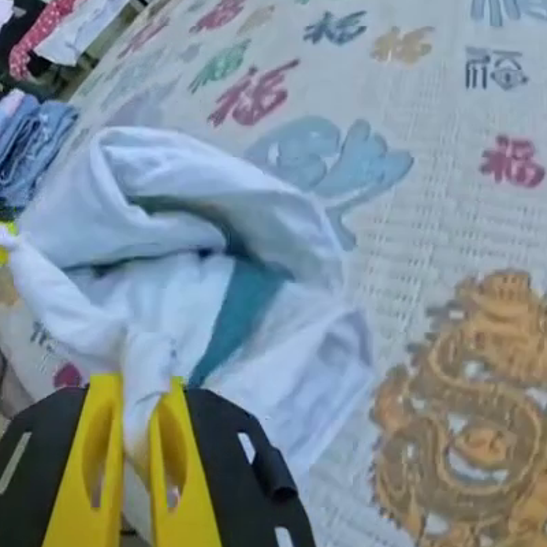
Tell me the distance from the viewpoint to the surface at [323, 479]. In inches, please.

I'd estimate 7.0in.

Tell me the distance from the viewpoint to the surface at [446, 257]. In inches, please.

I'd estimate 8.6in.

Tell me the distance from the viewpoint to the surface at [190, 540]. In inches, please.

I'd estimate 2.3in.

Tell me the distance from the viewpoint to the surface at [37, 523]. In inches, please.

I'd estimate 2.0in.

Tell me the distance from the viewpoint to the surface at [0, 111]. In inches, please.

I'd estimate 22.9in.

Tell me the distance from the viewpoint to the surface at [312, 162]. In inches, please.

I'd estimate 12.0in.

